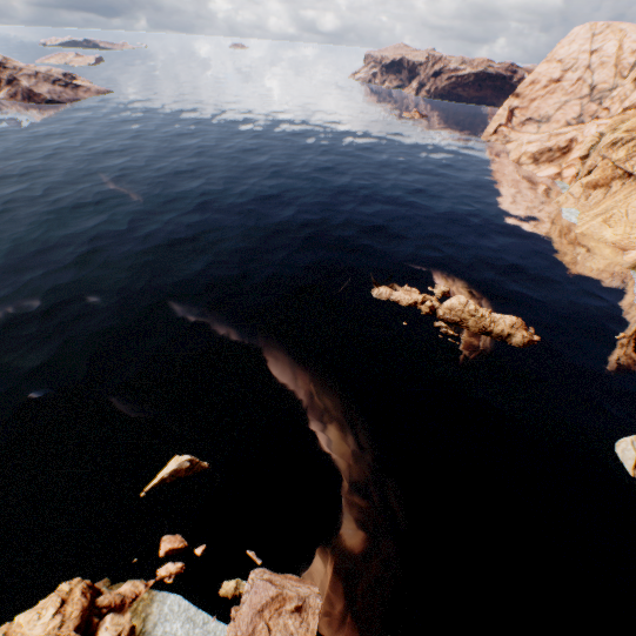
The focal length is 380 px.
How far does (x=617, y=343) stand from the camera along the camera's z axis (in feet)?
128

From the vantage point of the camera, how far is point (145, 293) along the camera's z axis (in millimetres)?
41342

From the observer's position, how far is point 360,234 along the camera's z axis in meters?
55.4

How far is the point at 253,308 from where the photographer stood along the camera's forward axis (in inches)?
1584

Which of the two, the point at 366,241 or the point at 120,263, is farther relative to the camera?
the point at 366,241

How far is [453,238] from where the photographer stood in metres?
56.3

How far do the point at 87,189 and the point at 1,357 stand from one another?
40.2 metres

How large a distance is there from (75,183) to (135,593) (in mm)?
66040

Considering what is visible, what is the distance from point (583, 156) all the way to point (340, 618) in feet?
274

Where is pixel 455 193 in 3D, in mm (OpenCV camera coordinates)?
(26156, -23744, 71310)

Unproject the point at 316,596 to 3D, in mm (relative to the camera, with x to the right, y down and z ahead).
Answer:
(-56, 14195, 19178)

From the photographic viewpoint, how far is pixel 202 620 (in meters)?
19.5

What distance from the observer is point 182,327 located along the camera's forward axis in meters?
37.3

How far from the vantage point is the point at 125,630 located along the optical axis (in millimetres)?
18361

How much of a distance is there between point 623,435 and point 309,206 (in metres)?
50.2

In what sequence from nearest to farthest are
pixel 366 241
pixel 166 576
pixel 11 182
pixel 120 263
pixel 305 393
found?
pixel 166 576
pixel 305 393
pixel 120 263
pixel 366 241
pixel 11 182

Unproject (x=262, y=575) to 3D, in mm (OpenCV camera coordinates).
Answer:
(-2924, 13628, 19952)

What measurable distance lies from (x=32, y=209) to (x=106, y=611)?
5731 centimetres

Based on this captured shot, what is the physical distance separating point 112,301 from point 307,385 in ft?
76.7

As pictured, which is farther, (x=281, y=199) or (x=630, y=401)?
(x=281, y=199)

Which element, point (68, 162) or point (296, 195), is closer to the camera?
point (296, 195)

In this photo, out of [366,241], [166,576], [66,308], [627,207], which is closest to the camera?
[166,576]

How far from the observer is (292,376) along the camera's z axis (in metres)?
33.0
